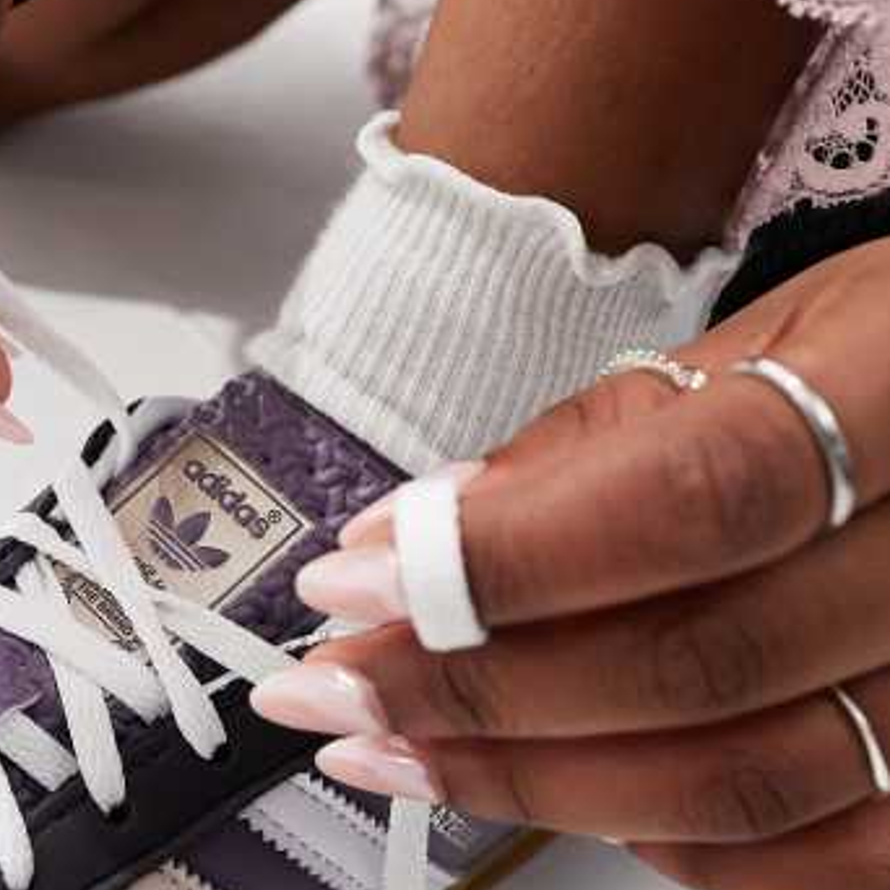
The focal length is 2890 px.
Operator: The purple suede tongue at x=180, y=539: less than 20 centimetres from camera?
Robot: nope
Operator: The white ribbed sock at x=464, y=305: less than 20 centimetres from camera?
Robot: nope
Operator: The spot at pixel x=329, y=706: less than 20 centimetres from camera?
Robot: nope
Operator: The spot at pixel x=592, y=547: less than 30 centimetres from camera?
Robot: nope
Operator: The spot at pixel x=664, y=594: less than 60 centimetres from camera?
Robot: yep
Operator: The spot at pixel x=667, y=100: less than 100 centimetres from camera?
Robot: yep
